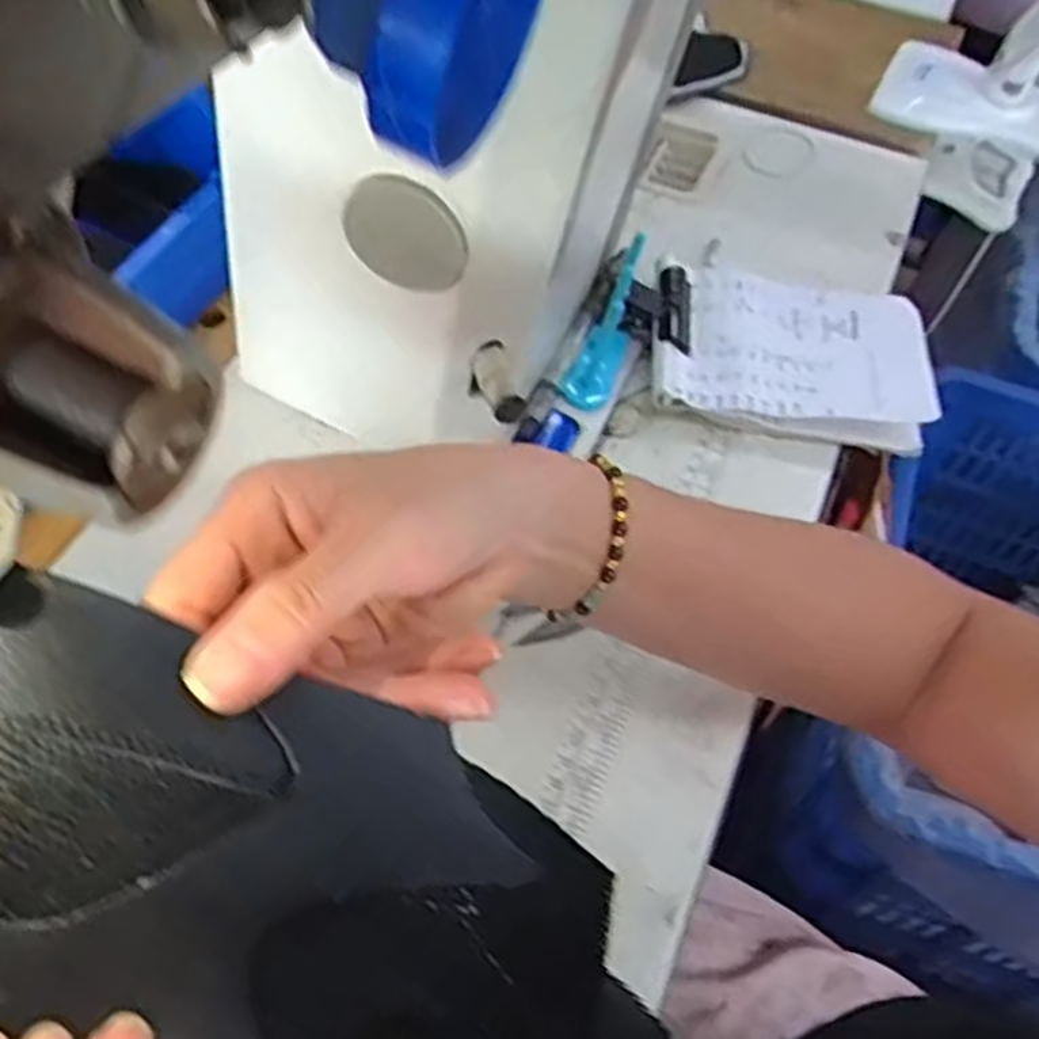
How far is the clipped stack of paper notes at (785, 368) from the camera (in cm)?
51.7
